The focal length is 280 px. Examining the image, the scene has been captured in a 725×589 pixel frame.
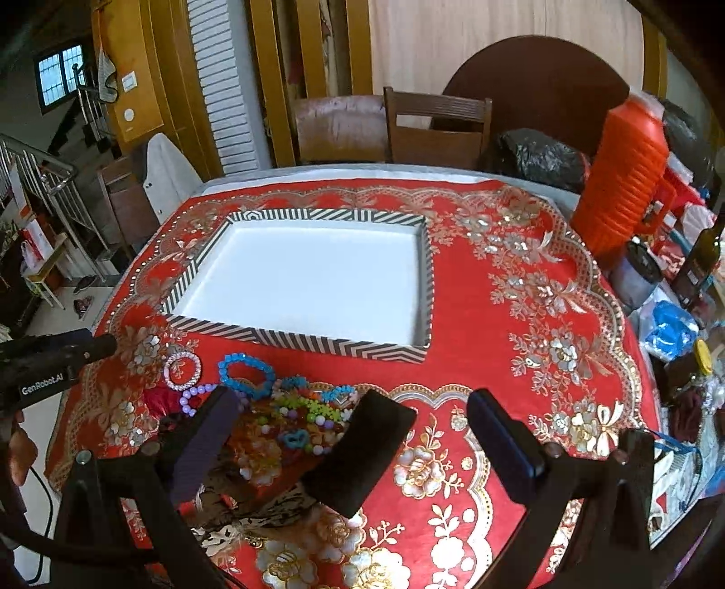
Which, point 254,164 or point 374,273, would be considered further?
point 254,164

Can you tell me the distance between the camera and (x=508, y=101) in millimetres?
693

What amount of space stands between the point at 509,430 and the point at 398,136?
0.97 meters

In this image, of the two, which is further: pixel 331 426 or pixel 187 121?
pixel 187 121

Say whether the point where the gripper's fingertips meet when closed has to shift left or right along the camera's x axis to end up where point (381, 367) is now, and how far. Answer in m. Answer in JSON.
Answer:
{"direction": "right", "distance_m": 0.031}

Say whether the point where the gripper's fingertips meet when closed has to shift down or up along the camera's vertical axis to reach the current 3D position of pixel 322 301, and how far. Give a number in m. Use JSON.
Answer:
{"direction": "up", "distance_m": 0.047}

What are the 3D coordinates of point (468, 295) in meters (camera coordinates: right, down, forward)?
(0.152, -0.019, 0.335)

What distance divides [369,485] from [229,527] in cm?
12.8

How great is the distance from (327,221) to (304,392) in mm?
272

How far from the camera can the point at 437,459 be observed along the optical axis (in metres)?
0.22

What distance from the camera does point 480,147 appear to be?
80.9 centimetres

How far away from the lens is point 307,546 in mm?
171

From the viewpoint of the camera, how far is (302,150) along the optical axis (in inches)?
37.74

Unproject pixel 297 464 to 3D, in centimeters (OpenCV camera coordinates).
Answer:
(-4.7, 14.1, 22.1)

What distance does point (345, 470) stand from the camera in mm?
196

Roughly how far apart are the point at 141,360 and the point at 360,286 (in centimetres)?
31.8

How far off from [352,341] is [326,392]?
5.7 centimetres

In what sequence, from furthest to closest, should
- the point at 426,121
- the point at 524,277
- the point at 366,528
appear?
the point at 426,121 → the point at 524,277 → the point at 366,528

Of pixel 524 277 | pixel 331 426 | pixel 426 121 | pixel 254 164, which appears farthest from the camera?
pixel 254 164

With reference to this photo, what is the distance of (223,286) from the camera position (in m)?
0.37

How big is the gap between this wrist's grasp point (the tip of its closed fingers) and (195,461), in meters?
0.08

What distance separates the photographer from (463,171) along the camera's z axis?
1.907 ft

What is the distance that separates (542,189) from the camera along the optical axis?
1.797 feet

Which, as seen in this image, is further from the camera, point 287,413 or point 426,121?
point 426,121

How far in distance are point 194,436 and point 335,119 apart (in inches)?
42.76

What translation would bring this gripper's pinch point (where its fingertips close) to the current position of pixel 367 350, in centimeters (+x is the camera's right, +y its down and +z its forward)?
(1.6, 0.3, 14.0)

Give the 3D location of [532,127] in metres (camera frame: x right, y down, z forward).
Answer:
(0.678, -0.679, 0.693)
